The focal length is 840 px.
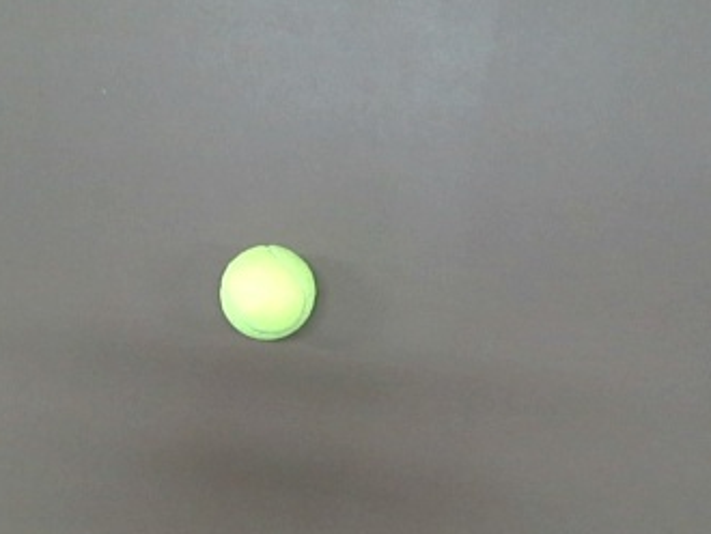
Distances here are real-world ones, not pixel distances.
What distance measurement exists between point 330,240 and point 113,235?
0.525 ft

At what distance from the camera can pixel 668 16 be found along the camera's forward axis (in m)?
0.586

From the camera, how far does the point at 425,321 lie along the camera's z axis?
0.615 m

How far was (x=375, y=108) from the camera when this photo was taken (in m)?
0.597

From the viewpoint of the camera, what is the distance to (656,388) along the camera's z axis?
2.026 ft

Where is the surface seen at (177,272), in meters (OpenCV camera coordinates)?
(-0.131, 0.004, 0.615)

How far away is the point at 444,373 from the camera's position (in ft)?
2.032

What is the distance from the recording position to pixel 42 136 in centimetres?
60.4

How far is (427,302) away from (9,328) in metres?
0.314

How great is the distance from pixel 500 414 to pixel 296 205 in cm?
21.7

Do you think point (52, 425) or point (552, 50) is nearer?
point (552, 50)

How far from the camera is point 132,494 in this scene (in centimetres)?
63.6

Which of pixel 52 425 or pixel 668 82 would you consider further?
pixel 52 425

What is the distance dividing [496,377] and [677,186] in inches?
7.41

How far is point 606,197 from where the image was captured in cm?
60.2

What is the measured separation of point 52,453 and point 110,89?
10.98 inches

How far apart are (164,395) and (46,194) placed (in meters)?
0.172

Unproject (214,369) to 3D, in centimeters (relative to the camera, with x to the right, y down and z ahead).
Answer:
(-10.6, 7.7, 62.3)

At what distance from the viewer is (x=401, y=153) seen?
60.1cm

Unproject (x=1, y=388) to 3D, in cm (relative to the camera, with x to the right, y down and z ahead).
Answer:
(-27.1, 9.3, 62.8)
